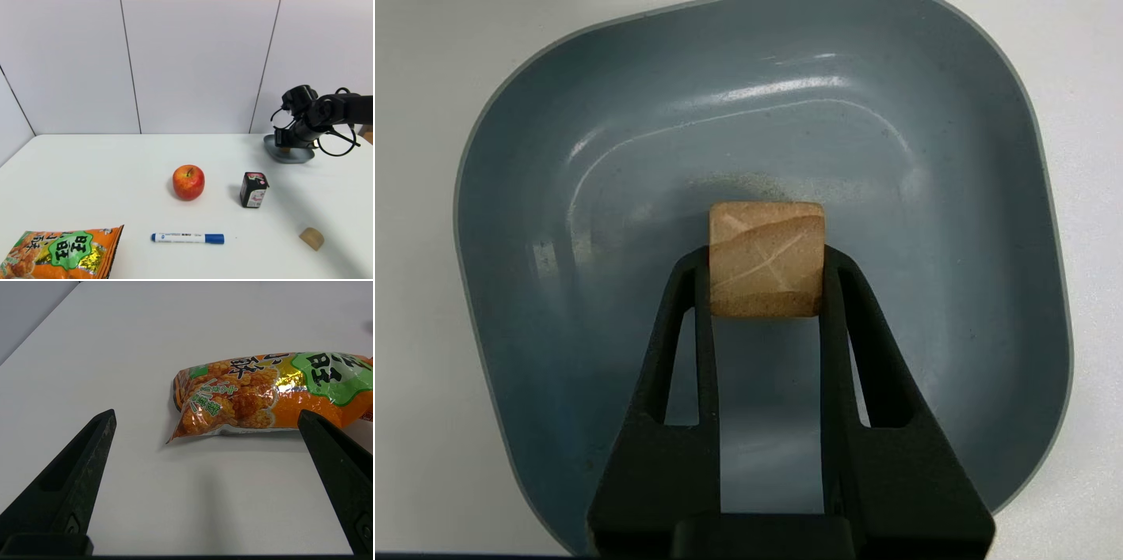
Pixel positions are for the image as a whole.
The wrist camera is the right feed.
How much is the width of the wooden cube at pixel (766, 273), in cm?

2.4 cm.

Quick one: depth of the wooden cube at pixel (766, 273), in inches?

4.3 in.

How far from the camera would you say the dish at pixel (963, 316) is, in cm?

13.6 cm.

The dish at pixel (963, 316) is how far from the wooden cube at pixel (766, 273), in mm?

62 mm.

